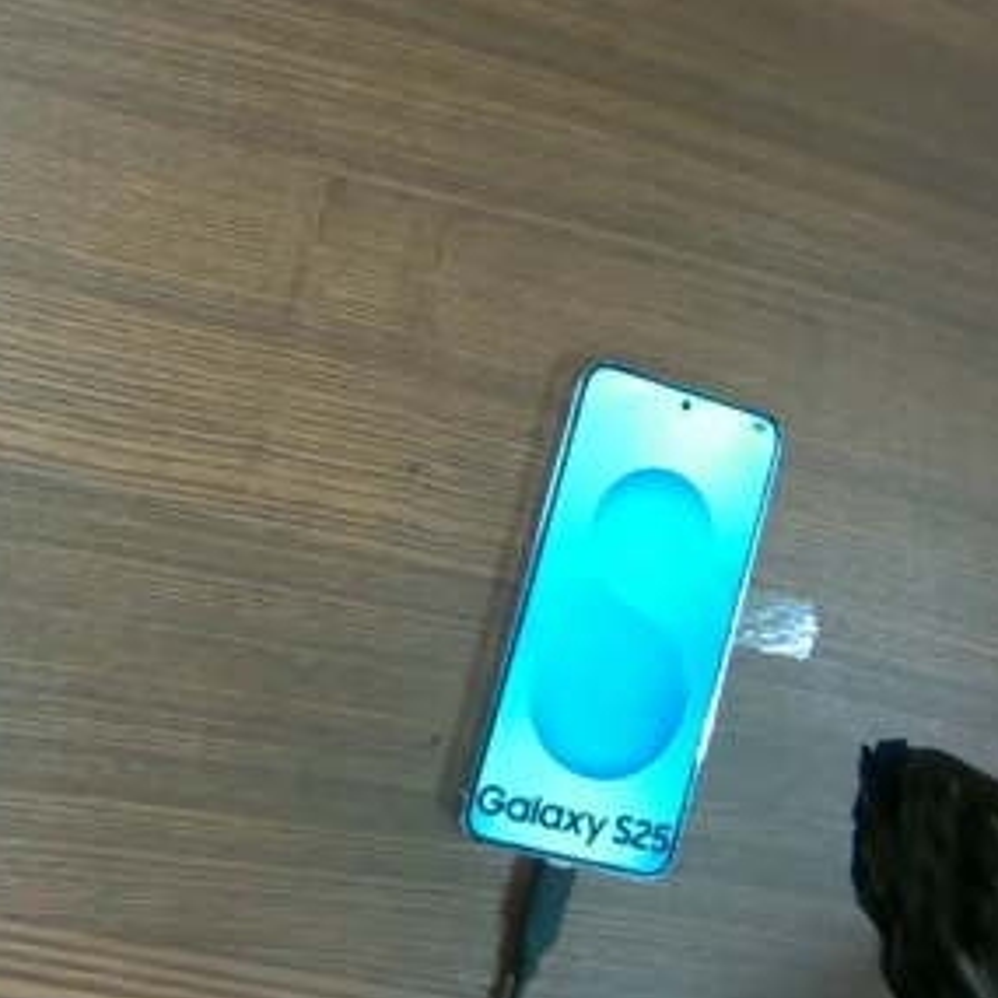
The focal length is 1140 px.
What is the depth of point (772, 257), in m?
0.365
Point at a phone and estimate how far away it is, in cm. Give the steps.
Location: (663, 477)
Endpoints: (563, 859), (689, 388)
Size in pixels = √((689 − 563)² + (859 − 388)²) = 488 px
Actual size ≈ 14.6 cm
Depth = focal length × actual size ÷ size in pixels = 1140 × 14.6 ÷ 488 = 34.1 cm
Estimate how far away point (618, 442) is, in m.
0.342
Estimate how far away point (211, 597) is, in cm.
32.0
